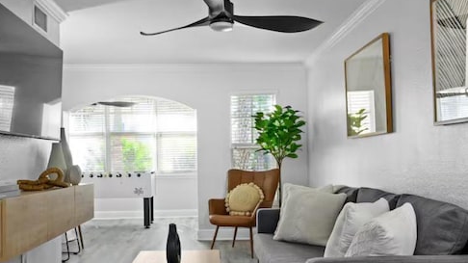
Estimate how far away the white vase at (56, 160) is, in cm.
411.3
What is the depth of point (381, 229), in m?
2.332
